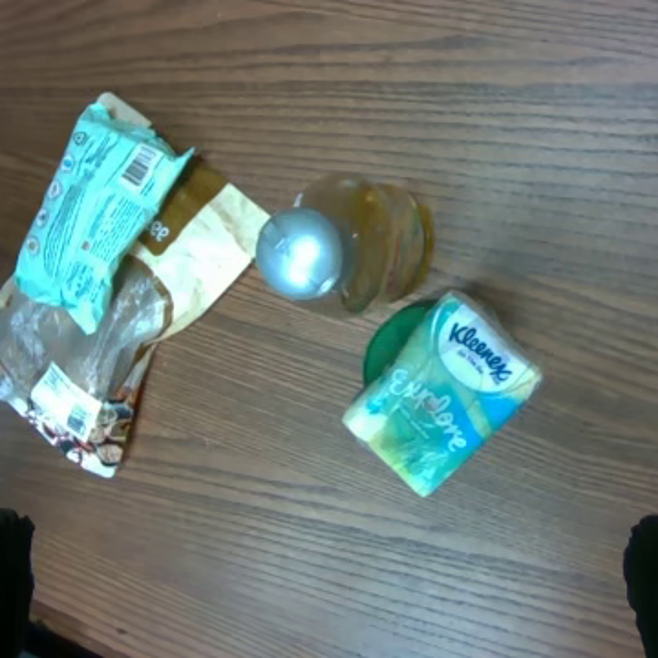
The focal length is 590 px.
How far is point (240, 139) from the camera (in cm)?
37.4
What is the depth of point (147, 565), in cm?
43.9
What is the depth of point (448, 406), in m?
0.243
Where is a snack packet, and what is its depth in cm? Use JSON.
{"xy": [66, 373], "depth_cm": 39.3}
